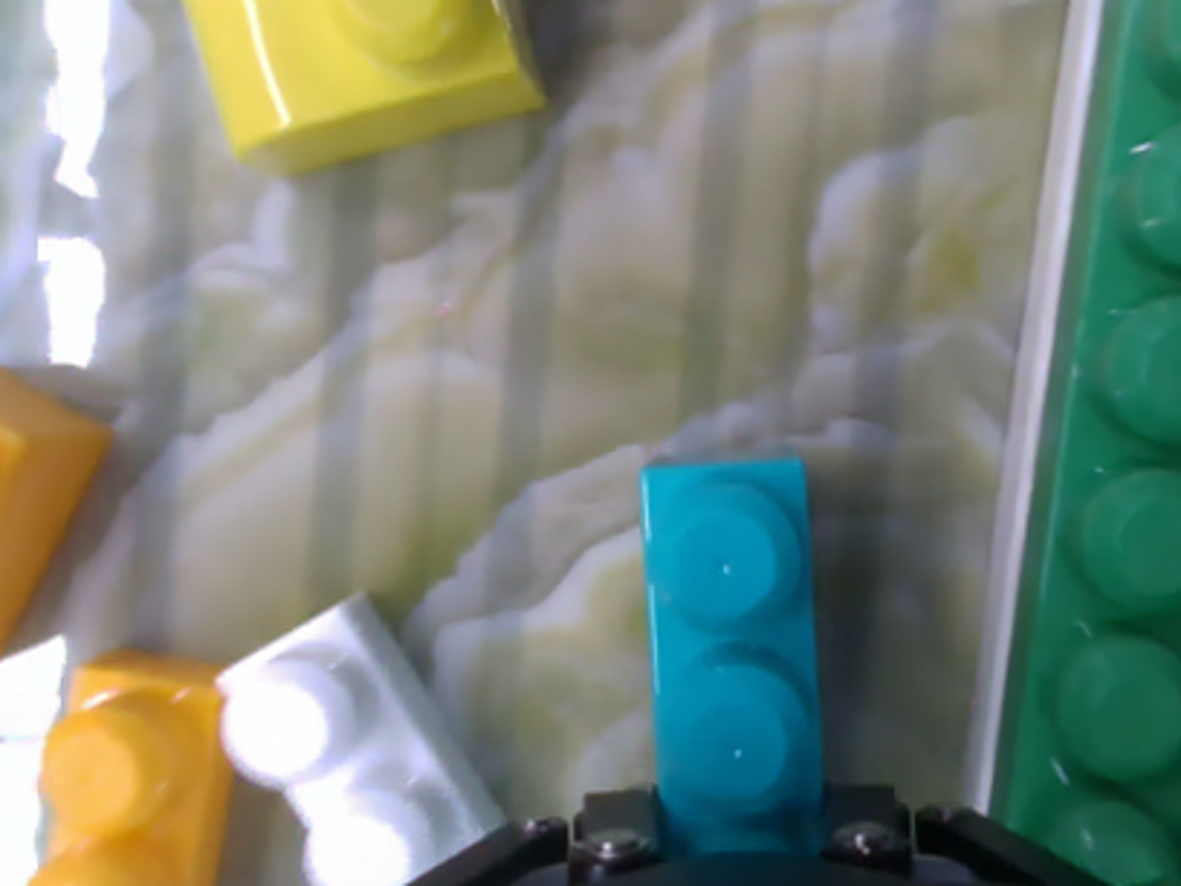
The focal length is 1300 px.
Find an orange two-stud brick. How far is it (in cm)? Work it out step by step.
Position in the image: (134, 762)
Endpoints: (53, 809), (222, 834)
Size in pixels = sqrt((222 - 53)^2 + (834 - 809)^2) = 171 px
Real size ≈ 3.7 cm
Distance from the camera = focal length * real size / size in pixels = 1300 * 3.7 / 171 = 28.1 cm
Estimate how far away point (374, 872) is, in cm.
26.6
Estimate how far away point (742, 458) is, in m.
0.299
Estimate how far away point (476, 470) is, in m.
0.298
